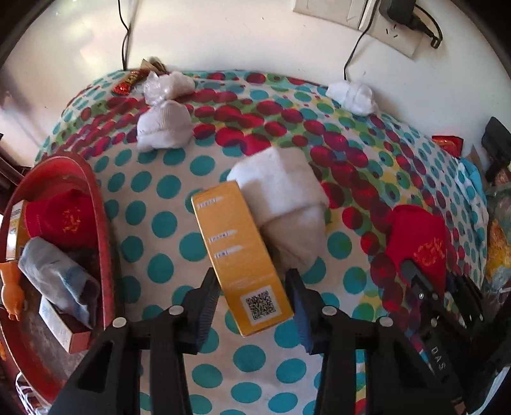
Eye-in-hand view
Prompt: Tell me how wide the yellow box near (252, 289) is.
Response: 29 millimetres

Prompt: What distance separates the white towel near (284, 196) from the camera?
Response: 117 millimetres

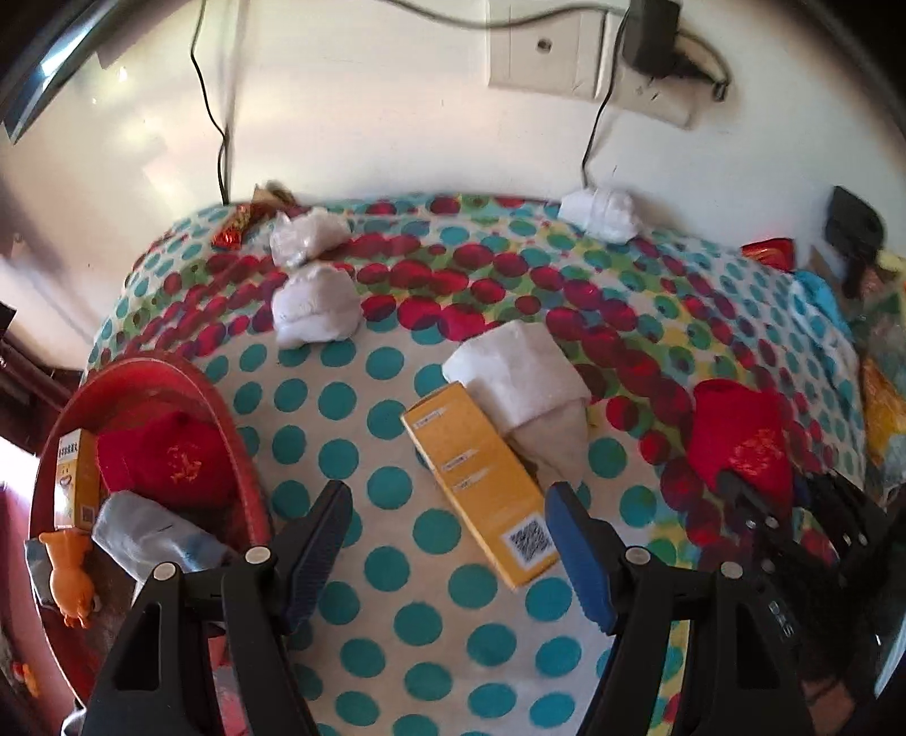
Prompt: What distance separates the white towel near (514, 369) from the camera?
Response: 153 millimetres

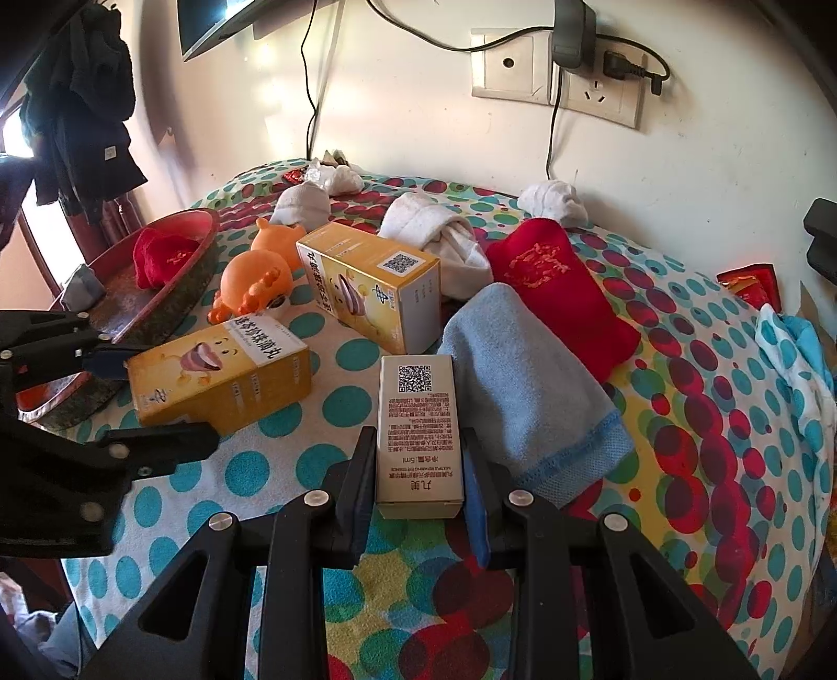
Prompt: What distance separates the small box near (419, 454) from the camera?
Response: 104 millimetres

